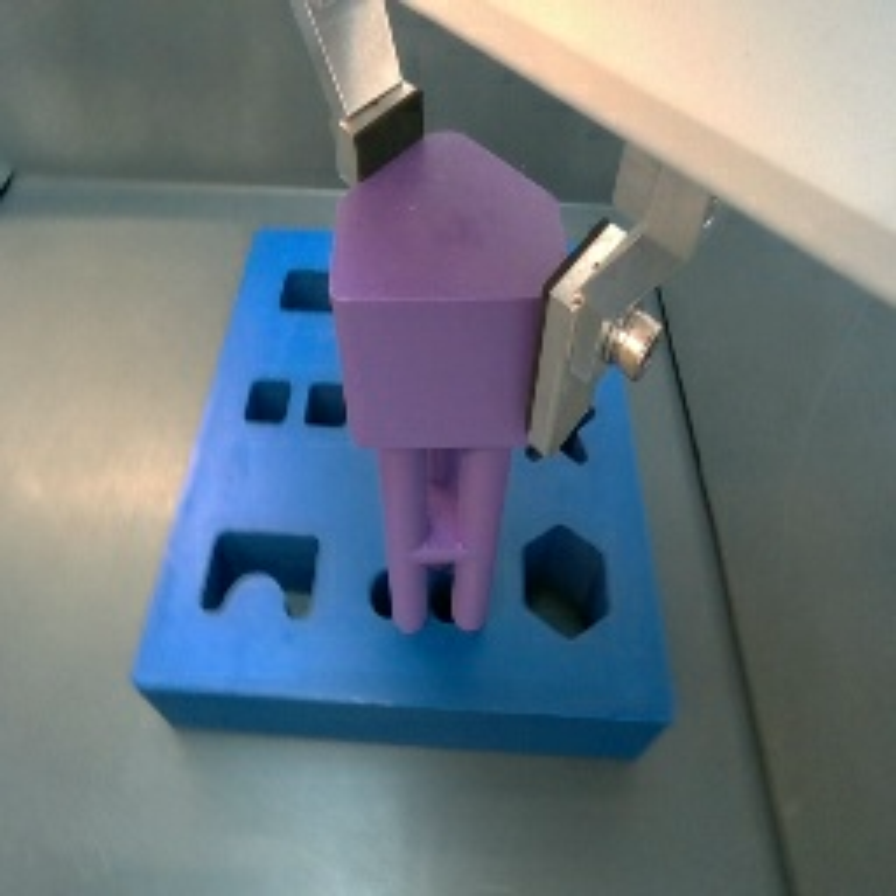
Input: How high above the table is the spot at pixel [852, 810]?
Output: Approx. 3.6 centimeters
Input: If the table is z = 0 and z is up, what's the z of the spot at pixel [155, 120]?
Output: Approx. 3.9 centimeters
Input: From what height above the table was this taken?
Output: Approx. 27.7 centimeters
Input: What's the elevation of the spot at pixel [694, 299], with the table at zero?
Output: Approx. 2.9 centimeters
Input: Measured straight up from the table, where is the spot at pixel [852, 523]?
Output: Approx. 7.5 centimeters
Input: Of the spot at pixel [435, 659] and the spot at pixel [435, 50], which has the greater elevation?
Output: The spot at pixel [435, 50]
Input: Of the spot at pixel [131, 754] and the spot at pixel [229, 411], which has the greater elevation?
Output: The spot at pixel [229, 411]
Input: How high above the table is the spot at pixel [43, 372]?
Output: Approx. 0.0 centimeters
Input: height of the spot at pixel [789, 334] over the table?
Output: Approx. 7.9 centimeters
